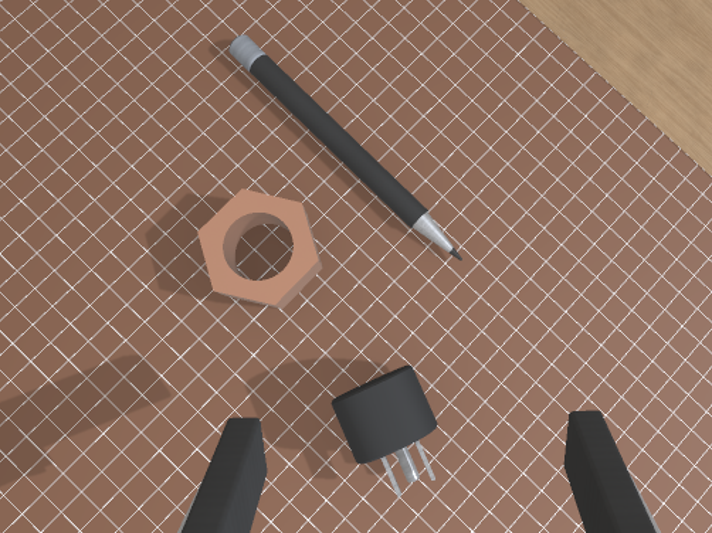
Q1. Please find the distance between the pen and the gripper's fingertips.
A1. 13.9 cm, roughly.

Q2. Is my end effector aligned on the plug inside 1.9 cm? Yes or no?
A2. No

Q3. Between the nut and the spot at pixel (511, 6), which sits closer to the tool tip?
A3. The answer is the nut.

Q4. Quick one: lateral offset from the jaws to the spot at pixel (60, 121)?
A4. From here, 13.8 cm left.

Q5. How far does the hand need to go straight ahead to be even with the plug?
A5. 5.6 cm from the fingertips.

